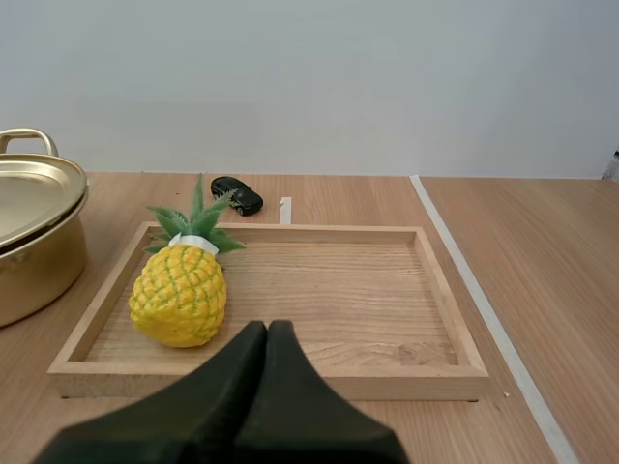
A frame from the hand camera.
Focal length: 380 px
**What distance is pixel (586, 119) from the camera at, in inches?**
Its depth is about 18.0 in.

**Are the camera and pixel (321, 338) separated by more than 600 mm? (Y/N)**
N

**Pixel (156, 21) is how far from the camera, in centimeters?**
Roughly 38.4 cm.

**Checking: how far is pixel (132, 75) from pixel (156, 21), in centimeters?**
approx 6.7 cm

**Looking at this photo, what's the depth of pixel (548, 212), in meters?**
Approximately 0.430 m.

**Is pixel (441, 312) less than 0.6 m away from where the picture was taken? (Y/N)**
Y

